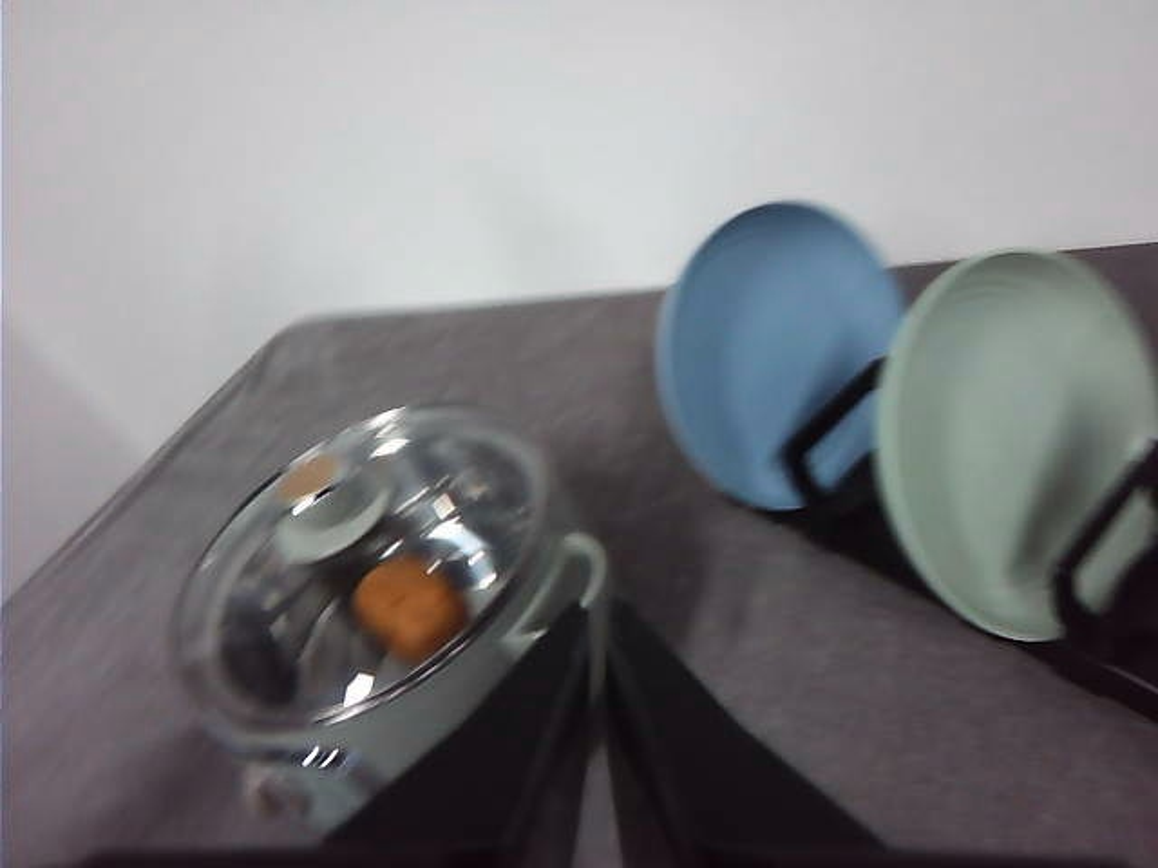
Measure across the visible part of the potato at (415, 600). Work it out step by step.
True span ≈ 5.6 cm
Edges: (375, 637), (445, 574)
Apparent span = √((445 - 375)² + (637 - 574)²) = 94 px
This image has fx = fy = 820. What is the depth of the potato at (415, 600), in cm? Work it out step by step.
Depth = focal length · true span / apparent span = 820 · 5.6 / 94 = 48.9 cm
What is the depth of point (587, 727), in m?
0.11
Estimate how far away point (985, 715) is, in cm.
42.8
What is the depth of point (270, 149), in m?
0.94
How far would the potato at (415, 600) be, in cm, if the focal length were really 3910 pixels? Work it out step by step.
Depth = focal length · true span / apparent span = 3910 · 5.6 / 94 = 232.9 cm
